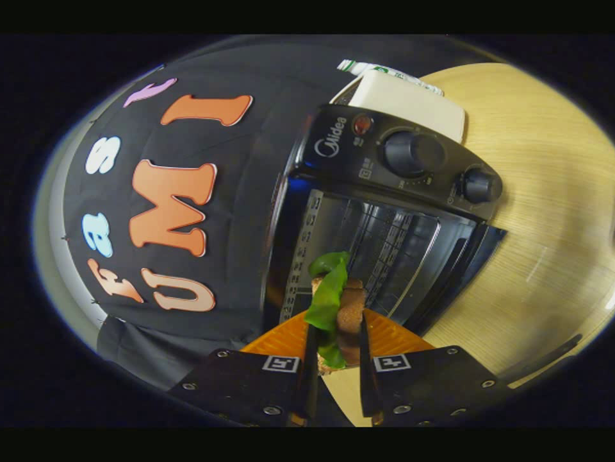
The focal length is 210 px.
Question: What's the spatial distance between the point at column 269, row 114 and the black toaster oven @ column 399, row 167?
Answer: 53.9 centimetres

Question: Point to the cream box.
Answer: column 409, row 102

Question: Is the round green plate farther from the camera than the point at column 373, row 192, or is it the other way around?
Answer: no round green plate in view

